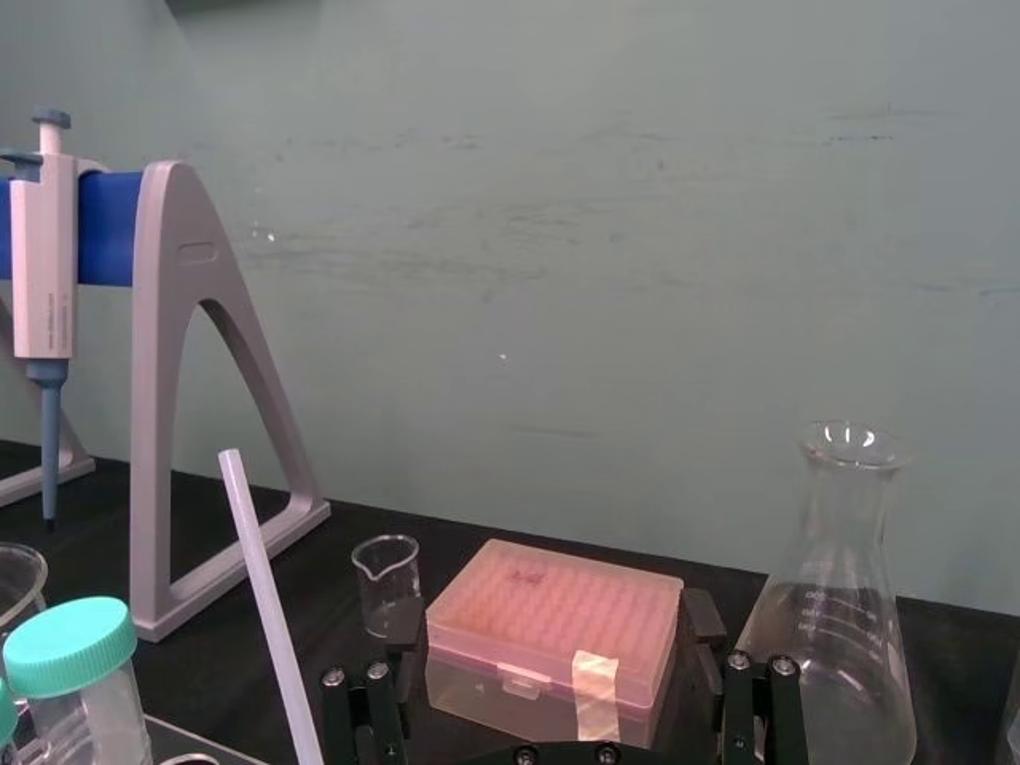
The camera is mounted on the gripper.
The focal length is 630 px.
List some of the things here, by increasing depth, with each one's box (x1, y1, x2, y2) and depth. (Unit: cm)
clear tube with teal cap: [3, 598, 151, 765], 18.9 cm
small glass beaker: [0, 543, 48, 746], 25.2 cm
glass Erlenmeyer flask: [738, 422, 916, 765], 26.8 cm
pipette stand: [78, 161, 330, 642], 35.2 cm
white and blue micropipette: [0, 108, 100, 531], 35.9 cm
small glass beaker: [351, 534, 421, 639], 38.7 cm
pipette stand: [0, 298, 96, 507], 60.0 cm

